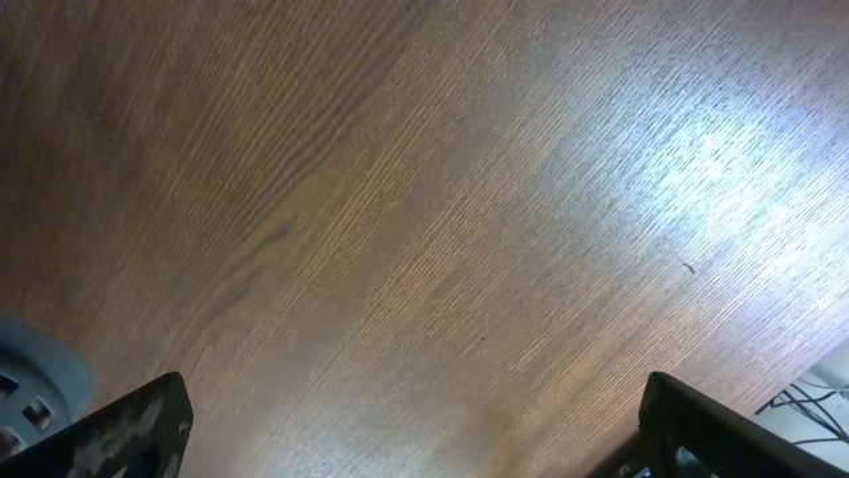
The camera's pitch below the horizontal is 67°.
